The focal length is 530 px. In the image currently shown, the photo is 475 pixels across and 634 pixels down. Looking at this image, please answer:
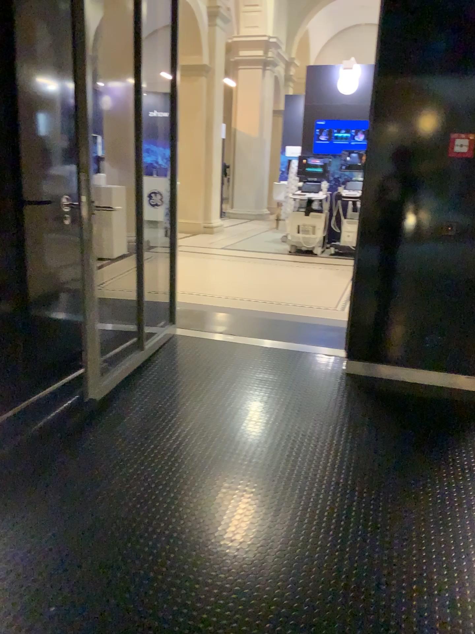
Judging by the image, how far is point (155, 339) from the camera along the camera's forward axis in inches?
148

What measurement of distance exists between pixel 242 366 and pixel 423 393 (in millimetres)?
1168

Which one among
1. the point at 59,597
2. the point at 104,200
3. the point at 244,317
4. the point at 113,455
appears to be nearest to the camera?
the point at 59,597

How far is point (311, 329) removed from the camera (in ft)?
14.3

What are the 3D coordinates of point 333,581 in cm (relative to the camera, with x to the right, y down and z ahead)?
(34, 95, 183)

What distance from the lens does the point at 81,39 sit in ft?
7.89

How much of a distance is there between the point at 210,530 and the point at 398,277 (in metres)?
1.98

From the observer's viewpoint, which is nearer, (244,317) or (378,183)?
(378,183)

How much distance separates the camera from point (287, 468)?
247 centimetres

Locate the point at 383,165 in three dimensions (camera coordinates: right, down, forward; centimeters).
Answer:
(88, -87, 316)

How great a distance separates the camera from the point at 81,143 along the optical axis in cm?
251

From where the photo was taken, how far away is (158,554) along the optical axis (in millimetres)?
1934

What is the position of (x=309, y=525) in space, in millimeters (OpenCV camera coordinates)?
(291, 858, 2100)

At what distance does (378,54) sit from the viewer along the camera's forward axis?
9.82 feet

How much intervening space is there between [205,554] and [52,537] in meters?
0.59

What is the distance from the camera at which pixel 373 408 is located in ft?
9.94

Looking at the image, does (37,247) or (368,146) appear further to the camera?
(368,146)

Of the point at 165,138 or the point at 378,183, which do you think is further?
the point at 165,138

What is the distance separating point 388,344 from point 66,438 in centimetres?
203

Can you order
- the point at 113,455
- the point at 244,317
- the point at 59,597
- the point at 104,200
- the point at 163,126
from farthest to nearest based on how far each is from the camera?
the point at 244,317 > the point at 163,126 > the point at 104,200 > the point at 113,455 > the point at 59,597

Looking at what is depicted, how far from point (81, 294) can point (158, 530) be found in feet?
4.08

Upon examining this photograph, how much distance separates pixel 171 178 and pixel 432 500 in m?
2.73

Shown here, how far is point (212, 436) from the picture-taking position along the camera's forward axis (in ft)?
8.93
